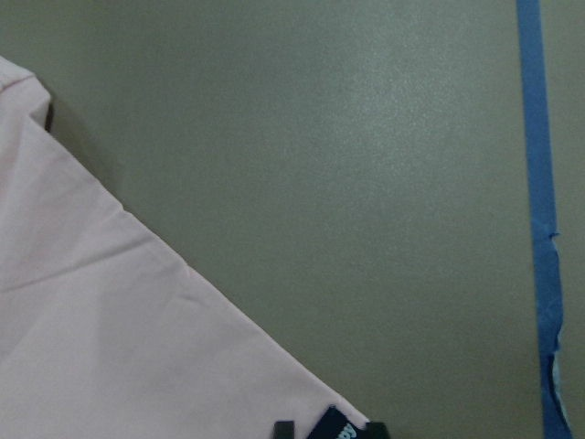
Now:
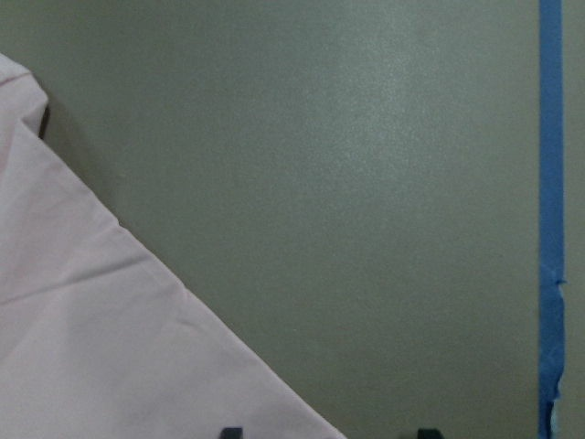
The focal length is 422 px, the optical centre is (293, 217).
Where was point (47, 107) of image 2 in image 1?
[51, 104]
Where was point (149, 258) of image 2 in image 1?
[152, 239]
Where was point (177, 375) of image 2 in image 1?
[183, 346]
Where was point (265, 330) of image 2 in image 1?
[264, 299]
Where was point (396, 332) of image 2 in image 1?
[391, 294]
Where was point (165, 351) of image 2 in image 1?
[171, 324]
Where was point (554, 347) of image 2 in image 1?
[551, 301]
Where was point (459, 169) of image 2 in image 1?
[445, 133]
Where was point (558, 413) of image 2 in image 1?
[559, 366]
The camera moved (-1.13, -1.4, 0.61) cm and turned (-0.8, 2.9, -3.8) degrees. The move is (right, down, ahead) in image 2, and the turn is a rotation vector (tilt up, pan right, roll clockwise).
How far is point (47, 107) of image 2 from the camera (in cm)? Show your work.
In image 1: (51, 104)
Lens distortion: small
With the camera's turn undone = (51, 104) rotated by (0.8, -2.9, 3.8) degrees = (29, 77)
Disparity in y = 77 - 107 = -30 px
Pixels from centre = 77 - 217 = -140 px
Depth = (focal length · move down - pixels from centre · move ahead) / disparity = (422 · (-1.4) - (-140) · 0.61) / (-30) = (-590.8 - (-85.4)) / (-30) = -505.4 / (-30) = 16.8 cm
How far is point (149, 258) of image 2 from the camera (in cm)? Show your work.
In image 1: (152, 239)
Lens distortion: small
With the camera's turn undone = (152, 239) rotated by (0.8, -2.9, 3.8) degrees = (127, 223)
Disparity in y = 223 - 258 = -35 px
Pixels from centre = 223 - 217 = 6 px
Depth = (focal length · move down - pixels from centre · move ahead) / disparity = (422 · (-1.4) - 6 · 0.61) / (-35) = (-590.8 - 3.66) / (-35) = -594.46 / (-35) = 17.0 cm
